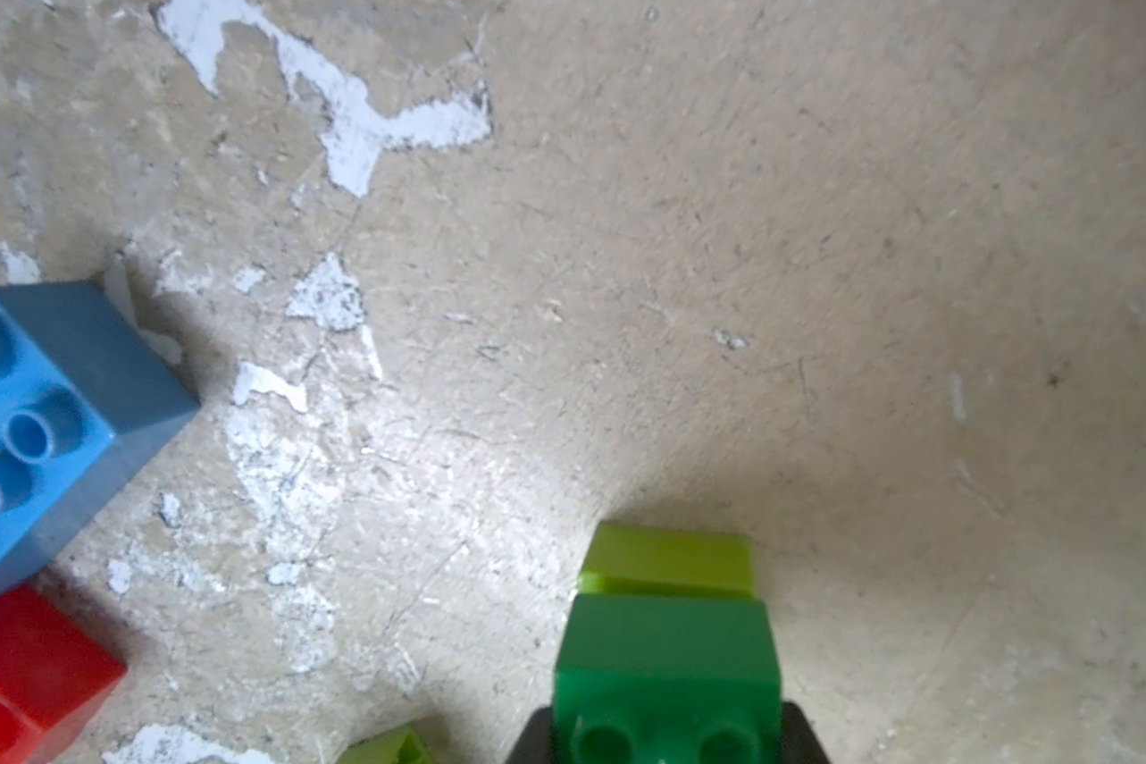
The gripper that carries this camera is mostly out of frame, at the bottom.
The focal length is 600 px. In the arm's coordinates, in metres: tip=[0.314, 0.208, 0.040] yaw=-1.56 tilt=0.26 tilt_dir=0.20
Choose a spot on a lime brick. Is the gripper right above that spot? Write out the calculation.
Lime brick: at (634, 561)
Going straight down, the gripper lands at: (661, 741)
Offset right in the picture ~ -0.006 m
Offset up in the picture ~ 0.018 m
Picture right, in the arm's axes = (cos(yaw), sin(yaw)) = (cos(-1.56), sin(-1.56)) = (0.011, -1.000)
Picture up, in the arm's axes = (-sin(yaw), cos(yaw)) = (1.000, 0.011)
Move = offset right * picture right + offset up * picture up = -0.006 * (0.011, -1.000) + 0.018 * (1.000, 0.011) = (0.018, 0.006) m
Goal = tip + move = (0.314, 0.208) + (0.018, 0.006) = (0.332, 0.214) m
Length of the move = sqrt(0.018**2 + 0.006**2) = 0.019 m
Lined up (within 0.02 m)? 0.019 < 0.02, so yes
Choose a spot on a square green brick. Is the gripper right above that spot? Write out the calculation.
Square green brick: at (670, 665)
Going straight down, the gripper lands at: (661, 741)
Offset right in the picture ~ 0.002 m
Offset up in the picture ~ 0.018 m
Picture right, in the arm's axes = (cos(yaw), sin(yaw)) = (cos(-1.56), sin(-1.56)) = (0.011, -1.000)
Picture up, in the arm's axes = (-sin(yaw), cos(yaw)) = (1.000, 0.011)
Move = offset right * picture right + offset up * picture up = 0.002 * (0.011, -1.000) + 0.018 * (1.000, 0.011) = (0.018, -0.002) m
Goal = tip + move = (0.314, 0.208) + (0.018, -0.002) = (0.332, 0.206) m
Length of the move = sqrt(0.018**2 + (-0.002)**2) = 0.018 m
Lined up (within 0.02 m)? 0.018 < 0.02, so yes
